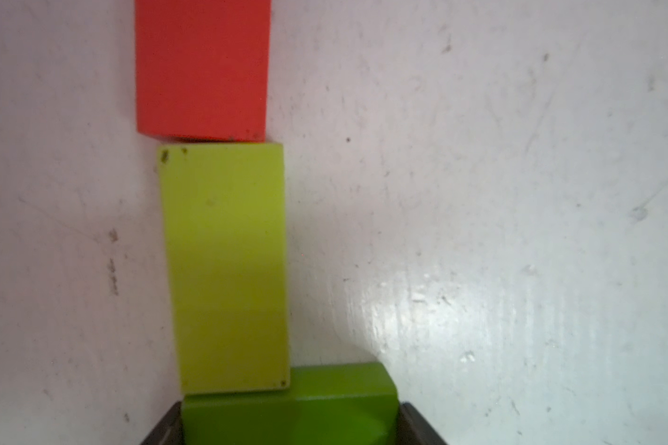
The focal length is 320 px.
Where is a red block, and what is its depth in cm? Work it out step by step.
Position in the image: (201, 6)
Opposite edges: (136, 52), (268, 52)
Span in the image = 268 − 136 = 132 px
Physical span ≈ 2.9 cm
Distance from the camera = focal length × physical span / span in the image = 320 × 2.9 / 132 = 7.0 cm
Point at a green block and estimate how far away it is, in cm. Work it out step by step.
Position in the image: (308, 436)
Opposite edges: (185, 438), (395, 419)
Span in the image = √((395 − 185)² + (438 − 419)²) = 211 px
Physical span ≈ 5.8 cm
Distance from the camera = focal length × physical span / span in the image = 320 × 5.8 / 211 = 8.8 cm
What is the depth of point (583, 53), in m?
0.087
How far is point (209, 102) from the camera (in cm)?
7.1
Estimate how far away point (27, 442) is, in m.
0.097
